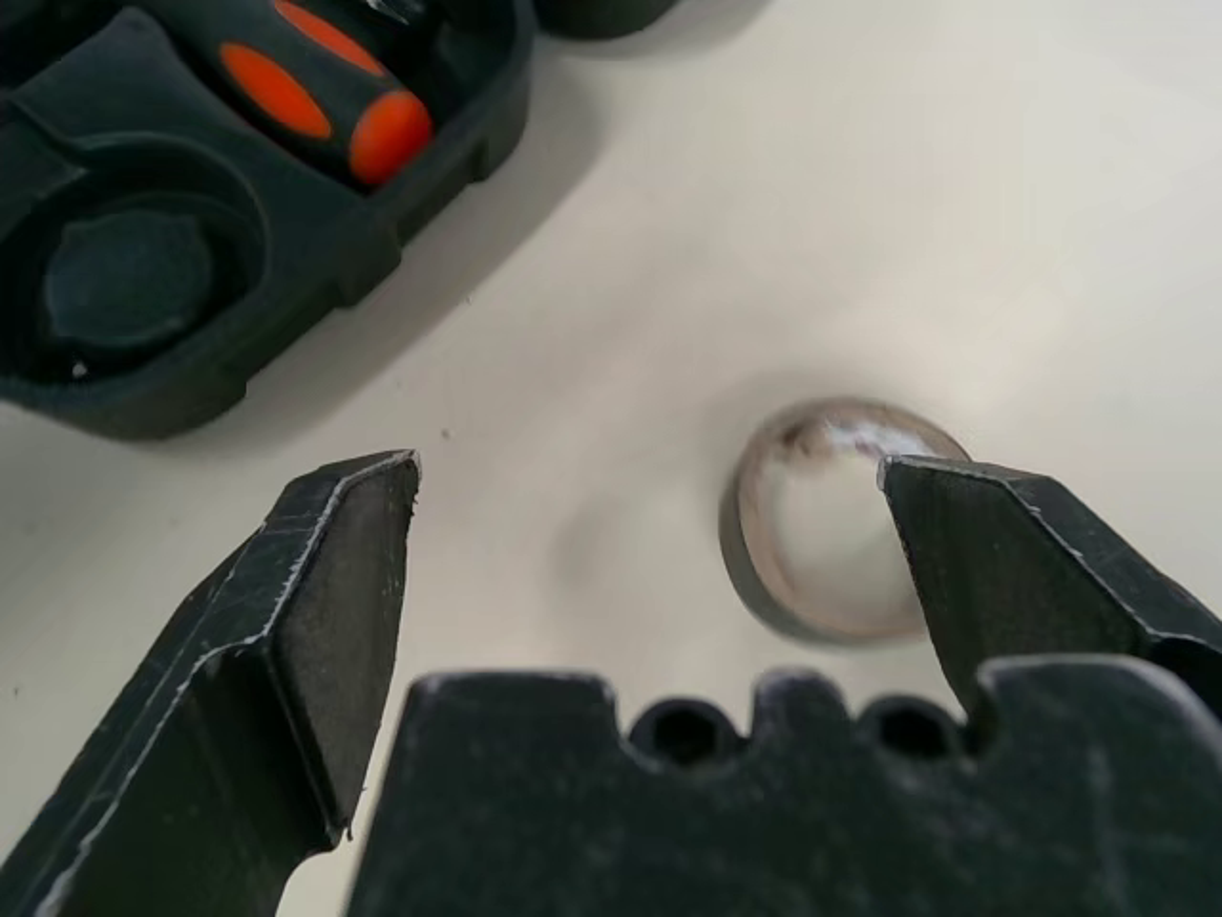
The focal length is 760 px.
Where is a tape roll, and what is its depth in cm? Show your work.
Location: (823, 518)
Endpoints: (804, 638), (864, 400)
Apparent size = √((864 - 804)² + (638 - 400)²) = 245 px
Real size ≈ 5.3 cm
Depth = focal length · real size / apparent size = 760 · 5.3 / 245 = 16.4 cm
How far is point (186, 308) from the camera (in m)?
0.151
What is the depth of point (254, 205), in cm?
15.6
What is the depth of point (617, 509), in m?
0.158
